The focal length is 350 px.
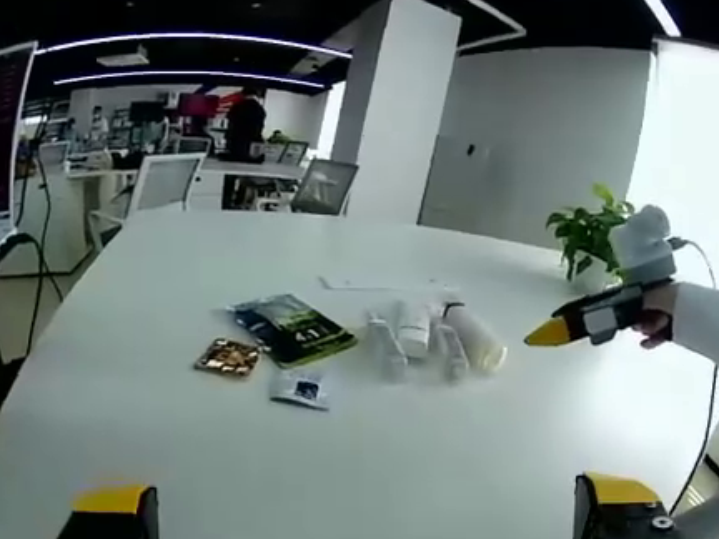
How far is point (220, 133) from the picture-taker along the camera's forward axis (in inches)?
162.00

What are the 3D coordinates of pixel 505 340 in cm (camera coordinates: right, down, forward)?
(23.9, 11.1, 53.2)

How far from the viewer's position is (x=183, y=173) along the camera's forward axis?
1.65 metres

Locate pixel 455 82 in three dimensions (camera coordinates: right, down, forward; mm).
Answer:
(1155, -2389, 3850)

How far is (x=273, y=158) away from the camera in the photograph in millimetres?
3778

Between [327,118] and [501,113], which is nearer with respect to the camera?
[501,113]

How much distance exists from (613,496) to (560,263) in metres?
1.49

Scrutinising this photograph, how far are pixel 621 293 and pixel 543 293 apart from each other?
1.999ft

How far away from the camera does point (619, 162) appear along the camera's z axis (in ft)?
6.79

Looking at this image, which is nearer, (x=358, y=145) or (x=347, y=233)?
(x=347, y=233)

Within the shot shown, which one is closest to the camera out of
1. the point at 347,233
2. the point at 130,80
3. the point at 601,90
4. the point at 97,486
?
the point at 97,486

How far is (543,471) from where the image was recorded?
0.27 meters

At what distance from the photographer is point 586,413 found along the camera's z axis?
14.49 inches

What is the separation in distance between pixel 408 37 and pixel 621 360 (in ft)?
10.19

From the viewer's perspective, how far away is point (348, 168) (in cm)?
228.1

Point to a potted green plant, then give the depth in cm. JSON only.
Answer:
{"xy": [590, 237], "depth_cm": 92.7}

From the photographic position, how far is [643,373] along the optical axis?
508mm

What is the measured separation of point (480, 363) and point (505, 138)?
334.4 centimetres
